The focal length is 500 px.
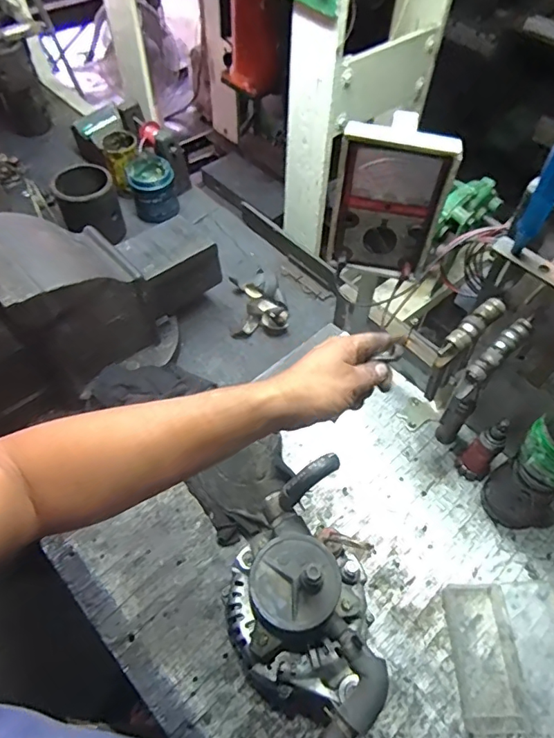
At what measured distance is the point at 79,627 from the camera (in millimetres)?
1314

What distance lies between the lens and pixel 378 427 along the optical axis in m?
0.787

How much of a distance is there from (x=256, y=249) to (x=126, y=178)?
0.309 metres

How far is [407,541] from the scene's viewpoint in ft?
2.232

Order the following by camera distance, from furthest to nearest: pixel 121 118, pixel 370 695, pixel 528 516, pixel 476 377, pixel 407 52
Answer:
pixel 121 118, pixel 407 52, pixel 528 516, pixel 476 377, pixel 370 695

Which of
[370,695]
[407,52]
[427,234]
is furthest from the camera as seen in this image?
[407,52]

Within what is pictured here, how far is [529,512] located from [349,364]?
37.6 centimetres

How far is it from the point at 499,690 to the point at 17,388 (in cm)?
75.9

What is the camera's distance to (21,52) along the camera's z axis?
3.517 ft

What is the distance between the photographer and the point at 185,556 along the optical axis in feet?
2.199

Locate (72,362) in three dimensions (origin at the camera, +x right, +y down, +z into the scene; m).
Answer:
(-0.307, -0.009, 0.765)

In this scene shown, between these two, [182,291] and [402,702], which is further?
[182,291]

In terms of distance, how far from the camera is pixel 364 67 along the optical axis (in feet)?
2.998

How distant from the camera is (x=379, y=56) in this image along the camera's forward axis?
0.926 m

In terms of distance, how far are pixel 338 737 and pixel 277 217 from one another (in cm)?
119.5

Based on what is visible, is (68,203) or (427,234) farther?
(68,203)

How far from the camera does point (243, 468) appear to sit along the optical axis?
733mm

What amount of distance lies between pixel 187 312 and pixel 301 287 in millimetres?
243

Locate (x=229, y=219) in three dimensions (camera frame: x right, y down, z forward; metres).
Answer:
(-0.104, -0.333, 1.123)

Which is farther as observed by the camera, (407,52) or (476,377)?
(407,52)

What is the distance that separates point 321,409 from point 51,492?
0.246m

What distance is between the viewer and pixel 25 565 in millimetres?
1343

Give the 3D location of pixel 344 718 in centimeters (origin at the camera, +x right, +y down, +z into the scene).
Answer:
(5.1, 26.6, 36.8)
